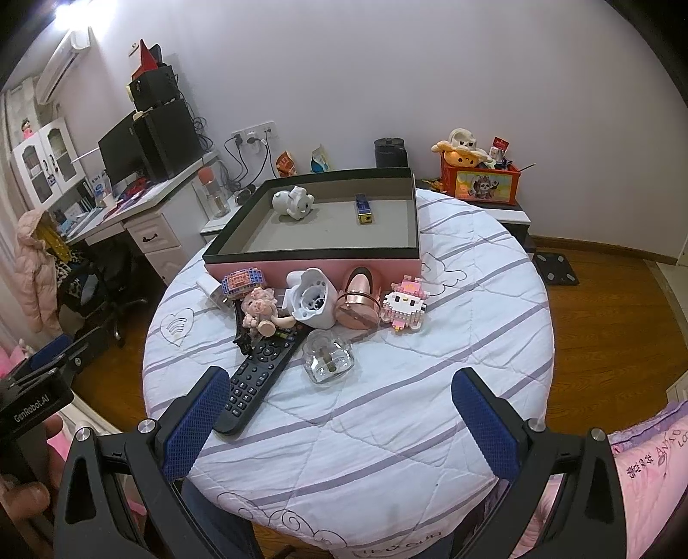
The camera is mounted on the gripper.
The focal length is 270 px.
The small doll located at (259, 311) and the rose-gold container located at (357, 299) sit about 98mm from each other.
With the round worktop located at (430, 387) set to zero depth, the pink box located at (310, 259) sits at 83mm.
distance from the pink box located at (310, 259) to the black remote control located at (258, 378) is roughly 141mm
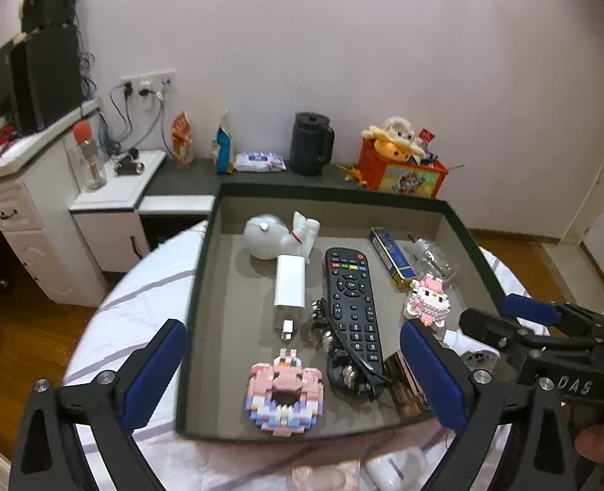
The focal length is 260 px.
The black remote located at (351, 302) and the black jug located at (310, 144) sit about 800mm from each other.
distance from the white charger located at (290, 285) to the orange toy box located at (400, 169) is roughly 869mm
